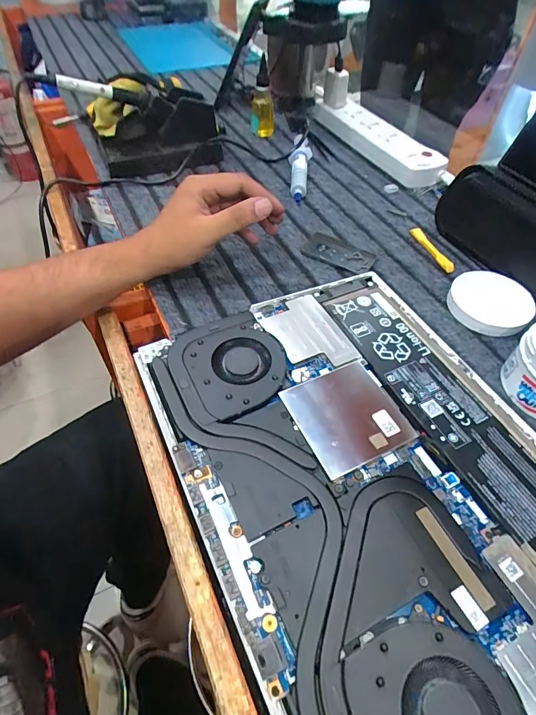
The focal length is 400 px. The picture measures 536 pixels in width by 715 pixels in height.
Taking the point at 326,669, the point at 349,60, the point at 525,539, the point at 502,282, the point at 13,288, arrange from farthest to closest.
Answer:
the point at 349,60 → the point at 502,282 → the point at 13,288 → the point at 525,539 → the point at 326,669

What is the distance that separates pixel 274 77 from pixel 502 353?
62.4cm

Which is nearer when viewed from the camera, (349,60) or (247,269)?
(247,269)

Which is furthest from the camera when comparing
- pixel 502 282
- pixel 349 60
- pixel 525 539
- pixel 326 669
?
pixel 349 60

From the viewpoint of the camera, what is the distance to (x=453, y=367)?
34.0cm

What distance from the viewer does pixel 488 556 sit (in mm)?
243

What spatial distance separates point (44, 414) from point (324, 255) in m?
1.10

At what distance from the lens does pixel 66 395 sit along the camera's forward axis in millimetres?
1218

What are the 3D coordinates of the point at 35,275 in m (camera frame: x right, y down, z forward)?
(-0.206, -0.073, 0.352)

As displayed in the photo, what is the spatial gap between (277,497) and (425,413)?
5.18 inches

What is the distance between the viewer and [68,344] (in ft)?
4.15

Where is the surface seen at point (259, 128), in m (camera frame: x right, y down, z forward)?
(-0.013, -0.372, 0.647)

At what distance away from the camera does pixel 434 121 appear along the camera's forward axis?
83.8 centimetres

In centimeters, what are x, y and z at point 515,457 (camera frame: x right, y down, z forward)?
(17.8, 7.2, 28.6)

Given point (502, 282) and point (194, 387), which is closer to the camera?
point (194, 387)

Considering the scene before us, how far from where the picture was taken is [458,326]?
396 millimetres

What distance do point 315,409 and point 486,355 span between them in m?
0.19

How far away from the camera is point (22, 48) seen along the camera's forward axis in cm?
118.4

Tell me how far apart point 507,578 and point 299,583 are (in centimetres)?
12.4

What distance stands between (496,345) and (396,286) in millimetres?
115

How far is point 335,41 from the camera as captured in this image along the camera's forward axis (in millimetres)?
584

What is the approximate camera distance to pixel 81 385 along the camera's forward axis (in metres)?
1.23

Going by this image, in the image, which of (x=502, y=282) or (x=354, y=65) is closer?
(x=502, y=282)
